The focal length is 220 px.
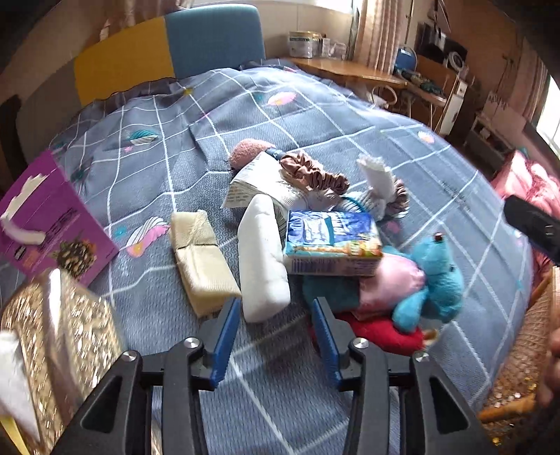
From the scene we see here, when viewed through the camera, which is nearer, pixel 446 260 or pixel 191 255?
pixel 446 260

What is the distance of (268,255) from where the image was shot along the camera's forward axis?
153 millimetres

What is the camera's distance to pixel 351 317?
0.156m

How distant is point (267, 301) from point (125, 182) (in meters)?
0.307

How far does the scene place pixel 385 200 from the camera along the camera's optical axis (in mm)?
205

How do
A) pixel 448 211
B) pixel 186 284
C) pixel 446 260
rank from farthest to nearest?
pixel 448 211, pixel 186 284, pixel 446 260

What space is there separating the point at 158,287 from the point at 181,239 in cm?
5.4

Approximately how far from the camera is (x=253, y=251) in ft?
0.548

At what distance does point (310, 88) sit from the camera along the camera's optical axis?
409mm

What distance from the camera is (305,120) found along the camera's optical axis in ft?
1.160

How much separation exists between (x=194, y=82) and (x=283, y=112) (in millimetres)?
357

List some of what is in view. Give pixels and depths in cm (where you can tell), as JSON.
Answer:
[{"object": "gold tissue box", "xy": [59, 350]}, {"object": "pink pouch", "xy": [392, 280], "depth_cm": 14.9}, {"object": "purple tissue box", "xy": [45, 220]}, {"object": "cream folded cloth", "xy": [203, 259], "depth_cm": 18.2}, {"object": "white roll", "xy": [262, 259], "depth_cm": 15.2}, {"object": "blue tissue pack", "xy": [329, 241], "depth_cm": 15.2}]

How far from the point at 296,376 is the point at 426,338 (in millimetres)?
113

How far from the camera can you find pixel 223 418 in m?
0.126

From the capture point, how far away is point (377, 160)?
0.178m

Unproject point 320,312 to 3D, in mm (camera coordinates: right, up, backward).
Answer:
(22, -34, -100)

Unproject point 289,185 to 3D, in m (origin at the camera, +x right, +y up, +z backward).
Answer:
(0.014, 0.057, -0.205)

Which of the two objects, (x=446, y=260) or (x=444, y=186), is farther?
(x=444, y=186)
